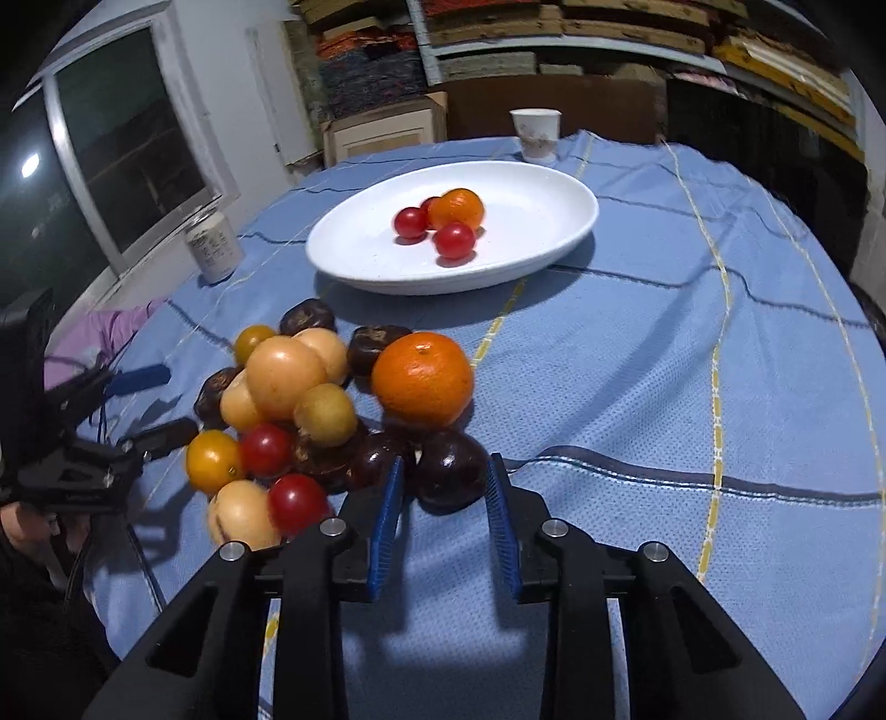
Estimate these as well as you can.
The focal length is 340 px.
Q: Would the orange make it through a 0.02 m-wide passage?
1. No
2. Yes
A: 1.
Q: Checking: how far is the dark round fruit from my camera right now?
1. 0.073 m
2. 0.214 m
3. 0.125 m
4. 0.368 m
A: 3.
